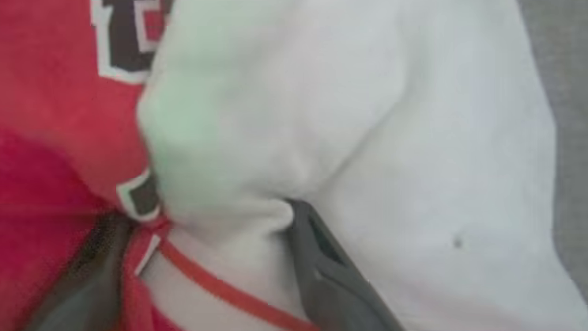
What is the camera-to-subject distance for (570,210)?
123mm

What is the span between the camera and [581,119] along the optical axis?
0.401ft

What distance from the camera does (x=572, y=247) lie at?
0.405 feet

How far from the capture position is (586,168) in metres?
0.123
